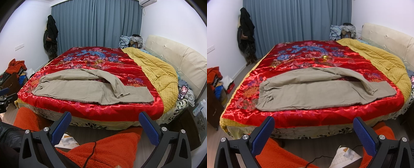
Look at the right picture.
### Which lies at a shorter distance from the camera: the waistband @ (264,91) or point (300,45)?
The waistband @ (264,91).

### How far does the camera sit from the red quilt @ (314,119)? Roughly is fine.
Approx. 39 cm.

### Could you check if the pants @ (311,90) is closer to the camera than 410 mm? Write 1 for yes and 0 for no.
0

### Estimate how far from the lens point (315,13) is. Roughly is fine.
Approx. 203 cm.

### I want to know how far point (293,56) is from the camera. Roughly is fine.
Approx. 100 cm.

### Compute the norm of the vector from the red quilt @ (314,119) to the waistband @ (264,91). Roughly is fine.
Approx. 35 cm.

